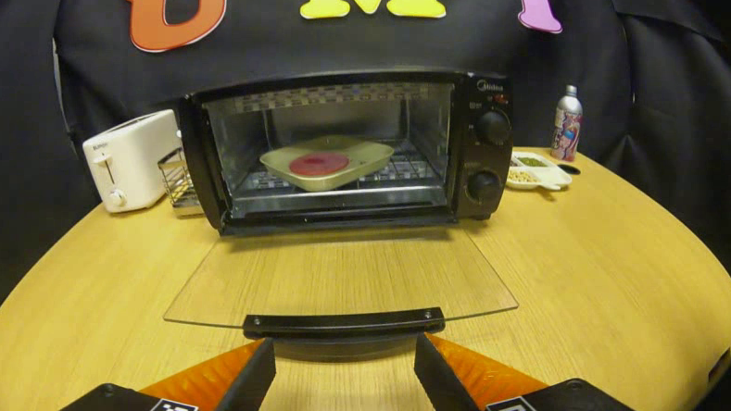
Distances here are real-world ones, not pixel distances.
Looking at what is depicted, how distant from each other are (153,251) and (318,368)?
26.9cm

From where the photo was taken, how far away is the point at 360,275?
0.866ft

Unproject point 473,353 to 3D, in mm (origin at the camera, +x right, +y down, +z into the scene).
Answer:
(50, 75, 112)

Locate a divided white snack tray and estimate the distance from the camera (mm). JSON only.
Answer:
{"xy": [535, 171], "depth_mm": 427}

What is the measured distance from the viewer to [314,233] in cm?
32.4

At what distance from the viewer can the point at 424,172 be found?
0.364m

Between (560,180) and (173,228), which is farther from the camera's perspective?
(560,180)

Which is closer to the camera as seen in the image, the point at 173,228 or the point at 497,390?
the point at 497,390

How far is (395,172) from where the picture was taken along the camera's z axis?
36.8 centimetres

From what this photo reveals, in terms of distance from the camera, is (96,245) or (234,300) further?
(96,245)

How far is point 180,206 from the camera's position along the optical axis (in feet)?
1.185

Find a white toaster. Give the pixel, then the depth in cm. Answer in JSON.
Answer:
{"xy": [128, 160], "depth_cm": 33.9}

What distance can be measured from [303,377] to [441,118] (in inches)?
11.57

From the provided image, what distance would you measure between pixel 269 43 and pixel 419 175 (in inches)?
18.12

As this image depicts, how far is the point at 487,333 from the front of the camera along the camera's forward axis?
193mm

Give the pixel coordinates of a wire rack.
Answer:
(179, 180)

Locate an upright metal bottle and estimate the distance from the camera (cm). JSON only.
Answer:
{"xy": [567, 123], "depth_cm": 45.8}

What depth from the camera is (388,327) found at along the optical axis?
0.177 metres

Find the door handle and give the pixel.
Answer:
(344, 323)

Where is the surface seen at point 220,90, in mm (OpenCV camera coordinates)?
(-129, -120, 225)

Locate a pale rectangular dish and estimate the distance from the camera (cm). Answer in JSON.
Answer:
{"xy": [328, 162], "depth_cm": 36.6}

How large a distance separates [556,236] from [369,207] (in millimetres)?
227

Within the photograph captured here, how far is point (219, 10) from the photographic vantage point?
45.6 cm
